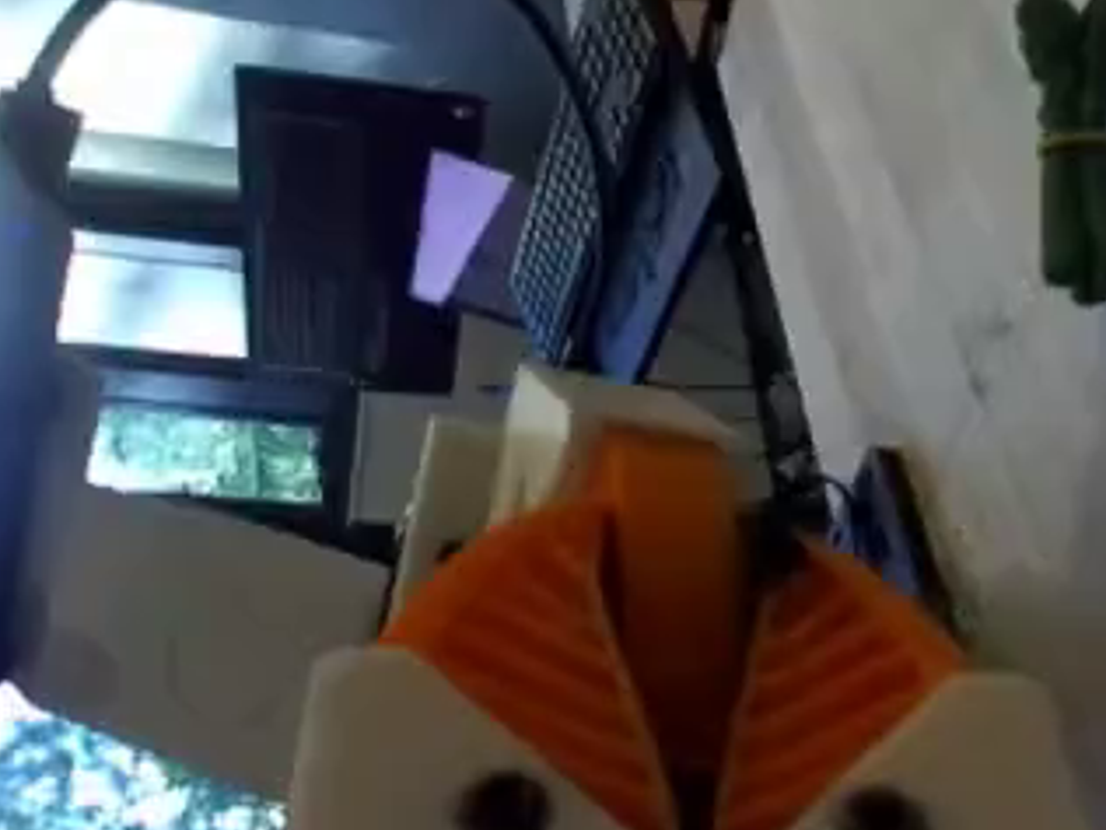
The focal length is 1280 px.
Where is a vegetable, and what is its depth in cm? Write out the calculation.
Location: (1083, 138)
Endpoints: (1080, 5), (1100, 302)
Span in pixels = √((1100 − 1080)² + (302 − 5)²) = 298 px
Real span ≈ 8.7 cm
Depth = focal length × real span / span in pixels = 1280 × 8.7 / 298 = 37.4 cm
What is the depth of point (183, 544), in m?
0.29
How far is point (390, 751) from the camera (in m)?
0.15
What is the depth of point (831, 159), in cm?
62.0
